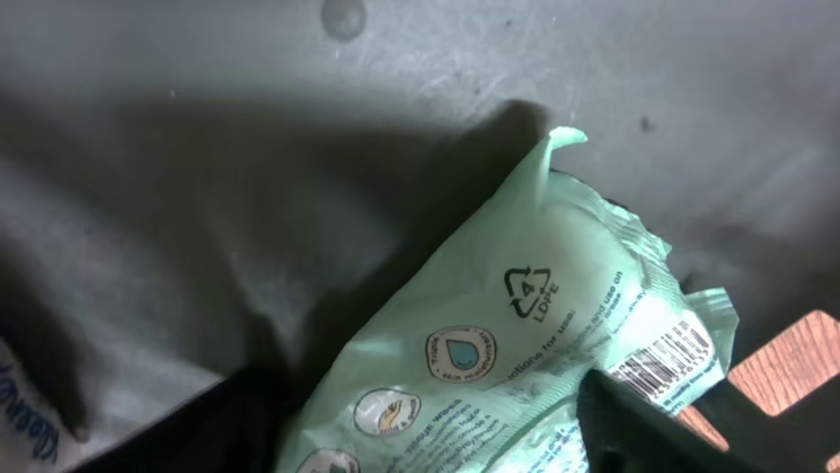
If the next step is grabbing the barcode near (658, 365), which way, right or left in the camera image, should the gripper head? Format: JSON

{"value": "right"}

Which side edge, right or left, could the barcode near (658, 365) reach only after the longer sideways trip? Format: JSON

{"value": "left"}

